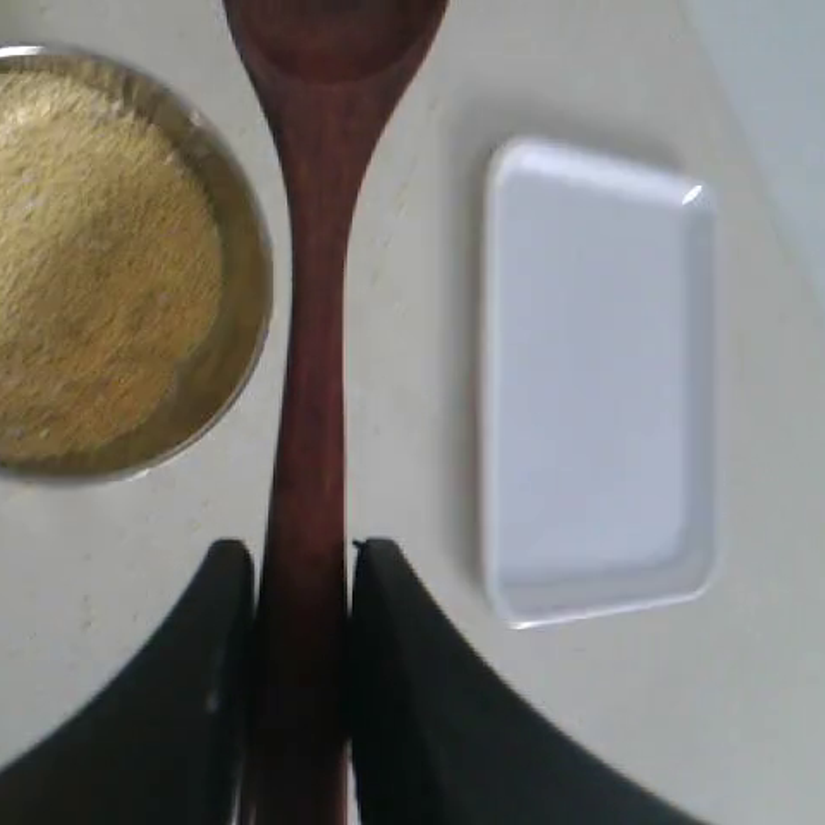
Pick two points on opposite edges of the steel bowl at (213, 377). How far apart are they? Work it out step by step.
True size ≈ 13.0 cm
Edge pixels: (35, 474), (58, 47)
Size in pixels = √((58 − 35)² + (474 − 47)²) = 428 px
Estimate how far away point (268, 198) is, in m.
0.37
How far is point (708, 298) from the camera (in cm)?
52.7
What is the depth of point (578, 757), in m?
0.07
